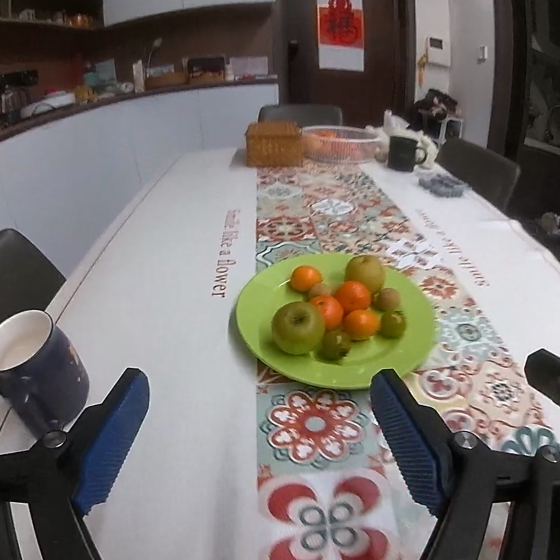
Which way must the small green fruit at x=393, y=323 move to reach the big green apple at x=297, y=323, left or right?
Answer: Left
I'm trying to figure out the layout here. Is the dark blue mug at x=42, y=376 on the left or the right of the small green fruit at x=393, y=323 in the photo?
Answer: Left
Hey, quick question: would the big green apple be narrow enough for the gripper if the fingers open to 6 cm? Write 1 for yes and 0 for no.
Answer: 1
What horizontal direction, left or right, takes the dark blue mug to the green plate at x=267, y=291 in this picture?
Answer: Right
